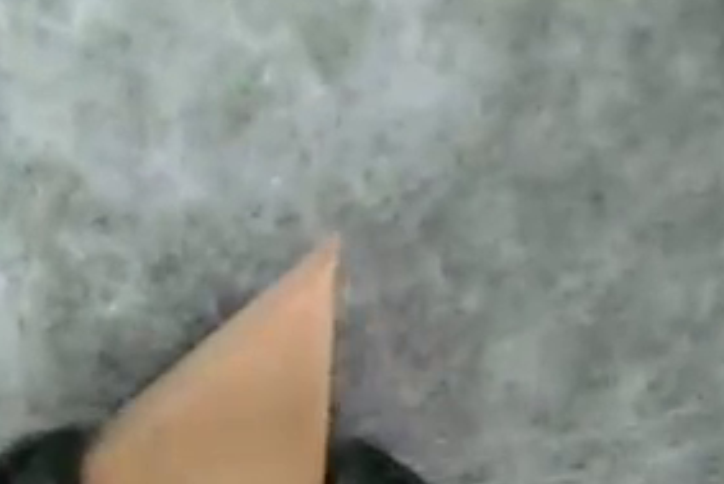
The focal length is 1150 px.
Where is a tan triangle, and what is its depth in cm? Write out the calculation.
Pixel: (228, 446)
Edge pixels: (93, 444), (325, 460)
Span in pixels = √((325 - 93)² + (460 - 444)²) = 233 px
Physical span ≈ 2.3 cm
Distance from the camera = focal length × physical span / span in pixels = 1150 × 2.3 / 233 = 11.4 cm
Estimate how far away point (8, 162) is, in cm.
10.8
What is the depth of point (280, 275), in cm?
11.4
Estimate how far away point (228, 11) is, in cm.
10.8
